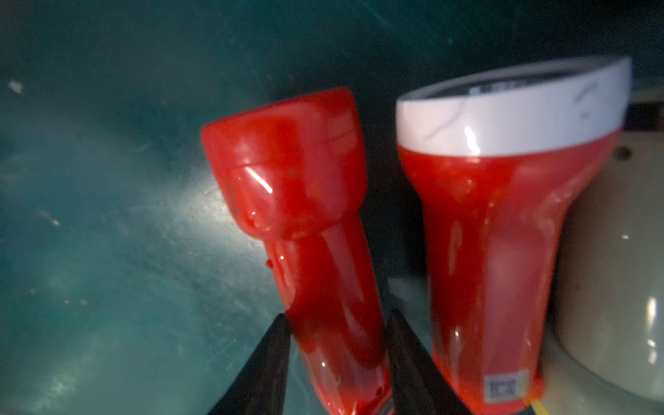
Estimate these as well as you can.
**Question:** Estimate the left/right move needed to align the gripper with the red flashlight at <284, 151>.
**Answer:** left: 17 millimetres

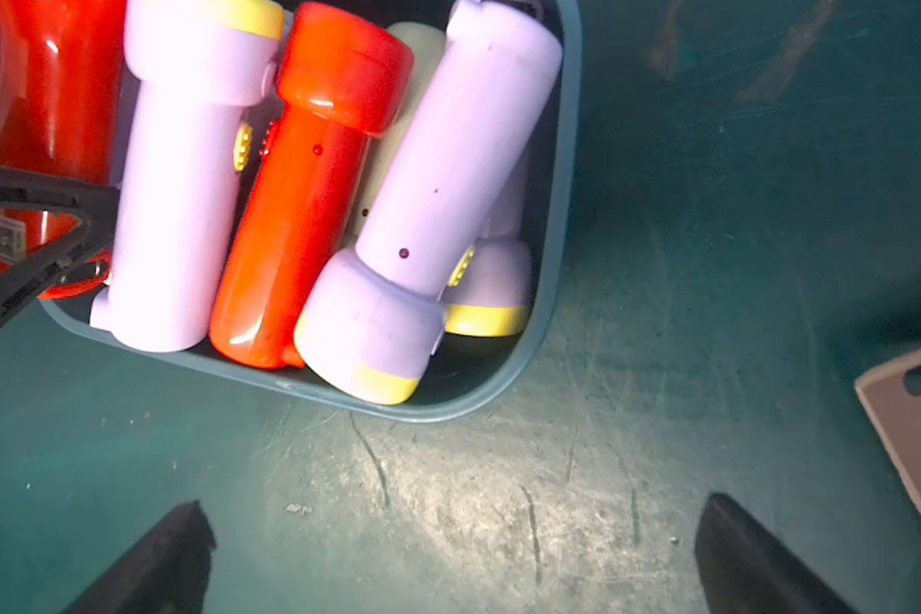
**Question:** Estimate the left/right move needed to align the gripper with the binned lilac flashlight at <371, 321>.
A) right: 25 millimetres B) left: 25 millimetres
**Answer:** B

